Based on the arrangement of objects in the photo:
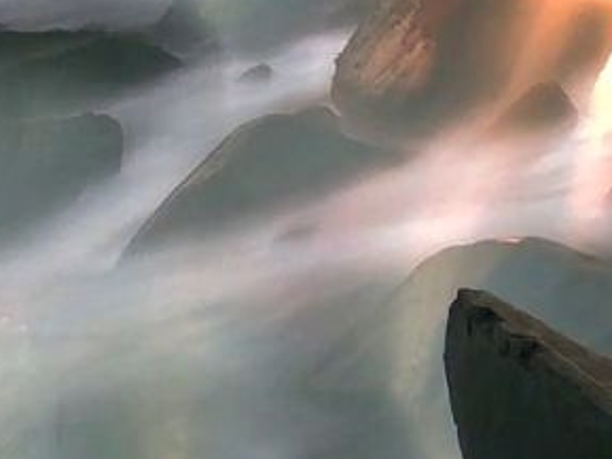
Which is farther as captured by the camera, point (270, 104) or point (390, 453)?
point (390, 453)

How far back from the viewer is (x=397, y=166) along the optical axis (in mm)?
203

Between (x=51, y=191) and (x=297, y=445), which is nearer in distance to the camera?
(x=51, y=191)

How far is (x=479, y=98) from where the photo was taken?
20.4 cm

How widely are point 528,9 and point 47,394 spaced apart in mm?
130

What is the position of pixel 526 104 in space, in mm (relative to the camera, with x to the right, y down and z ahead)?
(49, -29, 214)

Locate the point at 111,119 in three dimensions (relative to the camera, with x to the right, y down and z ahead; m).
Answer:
(-0.035, -0.020, 0.159)

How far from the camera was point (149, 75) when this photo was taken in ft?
0.518

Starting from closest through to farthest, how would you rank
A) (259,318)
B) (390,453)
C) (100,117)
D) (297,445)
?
(100,117), (259,318), (297,445), (390,453)

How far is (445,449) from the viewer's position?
0.947 ft

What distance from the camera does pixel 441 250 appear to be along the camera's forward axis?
0.750ft

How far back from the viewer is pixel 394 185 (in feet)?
0.677

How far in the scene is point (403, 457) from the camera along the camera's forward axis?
278 mm

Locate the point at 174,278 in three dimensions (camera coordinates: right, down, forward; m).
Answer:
(-0.028, 0.010, 0.189)

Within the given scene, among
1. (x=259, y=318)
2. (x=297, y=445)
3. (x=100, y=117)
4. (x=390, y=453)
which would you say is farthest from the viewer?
(x=390, y=453)

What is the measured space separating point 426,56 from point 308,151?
3.1 centimetres

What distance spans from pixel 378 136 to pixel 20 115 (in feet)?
0.257

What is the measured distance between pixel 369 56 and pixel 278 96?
21 mm

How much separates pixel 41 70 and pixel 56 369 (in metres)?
0.068

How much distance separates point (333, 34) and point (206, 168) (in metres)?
0.035

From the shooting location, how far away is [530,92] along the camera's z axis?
0.212m

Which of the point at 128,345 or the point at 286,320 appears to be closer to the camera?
the point at 128,345

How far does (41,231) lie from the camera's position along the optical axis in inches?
6.45
